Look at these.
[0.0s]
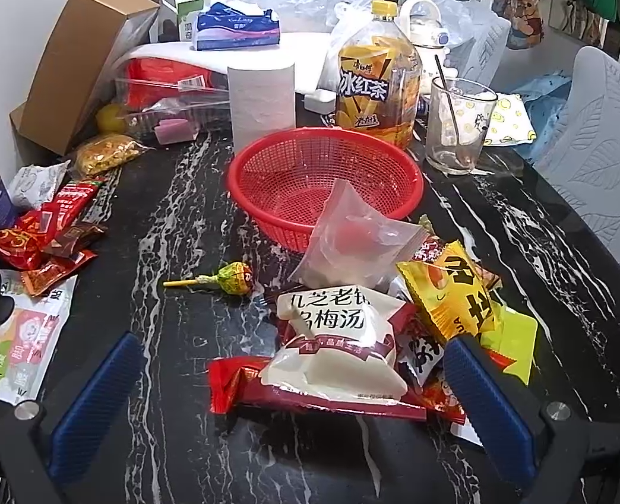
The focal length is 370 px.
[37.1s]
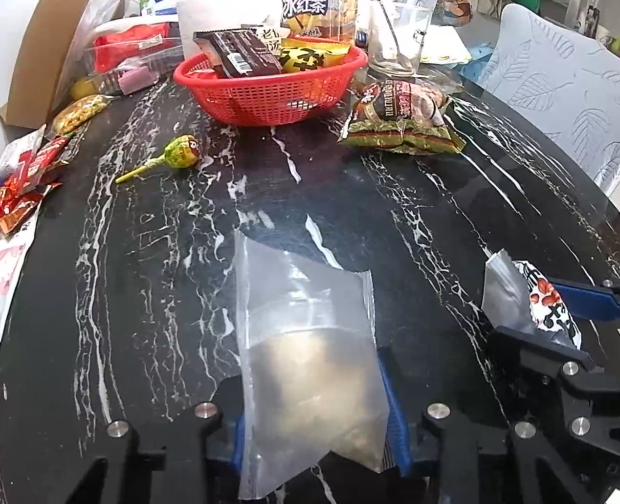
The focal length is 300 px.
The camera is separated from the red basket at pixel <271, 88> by 19.6 centimetres.
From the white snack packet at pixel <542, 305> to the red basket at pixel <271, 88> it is 21.5 centimetres.
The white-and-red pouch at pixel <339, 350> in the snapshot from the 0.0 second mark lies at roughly 18.1 centimetres from the camera.
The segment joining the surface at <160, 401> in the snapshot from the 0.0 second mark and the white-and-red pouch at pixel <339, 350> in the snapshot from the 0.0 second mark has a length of 13.5 centimetres.
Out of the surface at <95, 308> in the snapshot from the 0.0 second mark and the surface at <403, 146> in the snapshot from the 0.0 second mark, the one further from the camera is the surface at <403, 146> in the snapshot from the 0.0 second mark.
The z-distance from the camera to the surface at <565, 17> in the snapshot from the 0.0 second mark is 155.8 centimetres.
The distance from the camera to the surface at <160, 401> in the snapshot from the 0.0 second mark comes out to 22.2 centimetres.
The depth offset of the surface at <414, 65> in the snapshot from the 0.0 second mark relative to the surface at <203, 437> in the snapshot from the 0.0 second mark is 16.8 centimetres.
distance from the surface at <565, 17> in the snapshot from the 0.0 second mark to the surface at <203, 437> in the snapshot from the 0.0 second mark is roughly 274.1 centimetres
